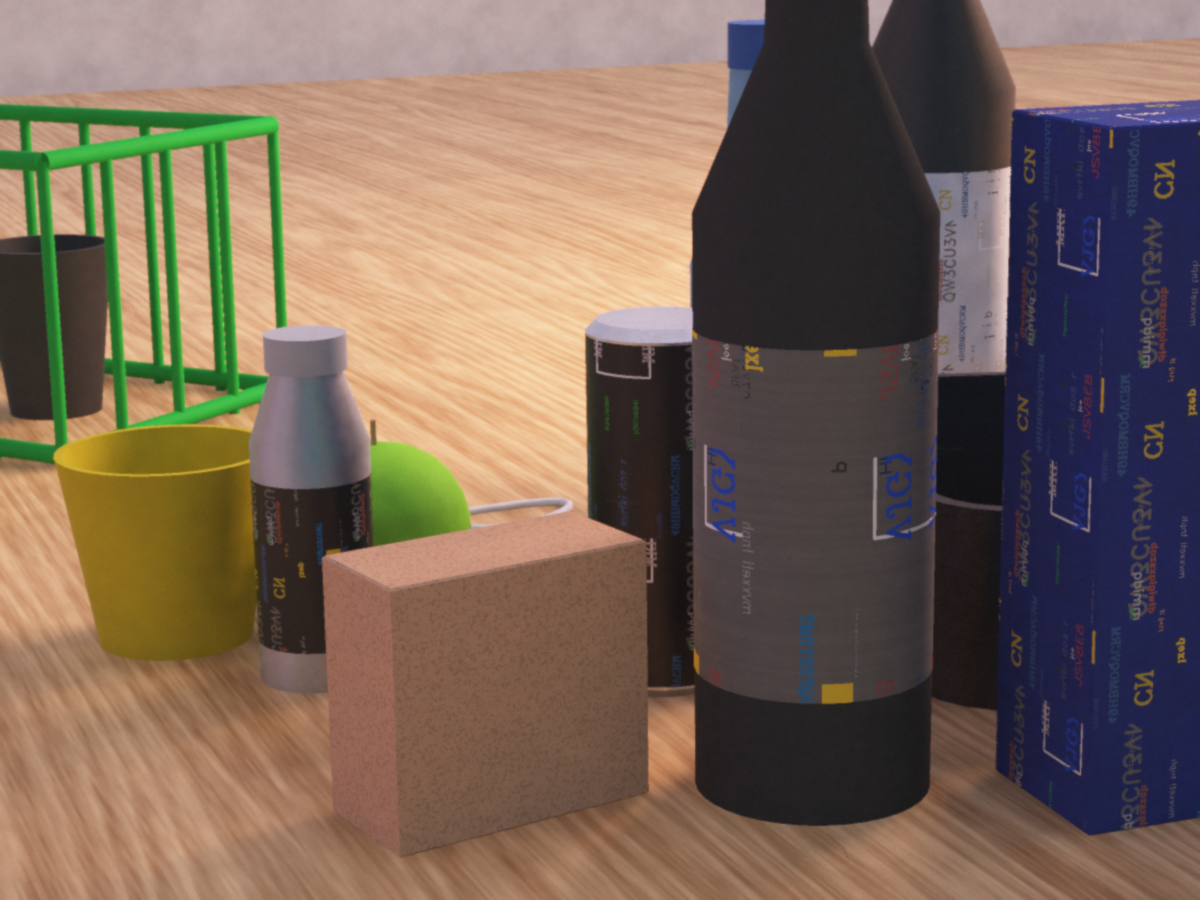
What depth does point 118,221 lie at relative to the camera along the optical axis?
206.7cm

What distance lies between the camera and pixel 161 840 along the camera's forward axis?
2.433ft

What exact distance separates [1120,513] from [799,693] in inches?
4.37

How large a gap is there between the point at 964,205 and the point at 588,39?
2508 mm

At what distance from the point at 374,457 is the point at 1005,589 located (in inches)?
10.97

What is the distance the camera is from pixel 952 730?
0.825 metres

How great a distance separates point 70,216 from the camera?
210.1 cm

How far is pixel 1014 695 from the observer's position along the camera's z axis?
2.525 feet

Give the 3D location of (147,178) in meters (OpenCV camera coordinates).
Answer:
(-0.259, -0.155, 1.378)

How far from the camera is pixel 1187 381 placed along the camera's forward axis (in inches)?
27.92

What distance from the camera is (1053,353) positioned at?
28.58 inches

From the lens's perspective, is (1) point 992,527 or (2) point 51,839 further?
(1) point 992,527

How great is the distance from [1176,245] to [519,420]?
2.093ft

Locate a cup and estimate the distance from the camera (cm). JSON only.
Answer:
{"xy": [31, 324], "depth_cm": 129.7}

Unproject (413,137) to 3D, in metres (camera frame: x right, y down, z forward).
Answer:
(-0.208, -0.348, 2.681)

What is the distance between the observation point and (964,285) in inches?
44.19

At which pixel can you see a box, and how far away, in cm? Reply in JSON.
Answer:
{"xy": [486, 679], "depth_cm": 73.0}

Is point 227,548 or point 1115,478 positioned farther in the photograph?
point 227,548

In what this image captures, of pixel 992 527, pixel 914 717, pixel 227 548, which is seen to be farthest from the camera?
pixel 227 548
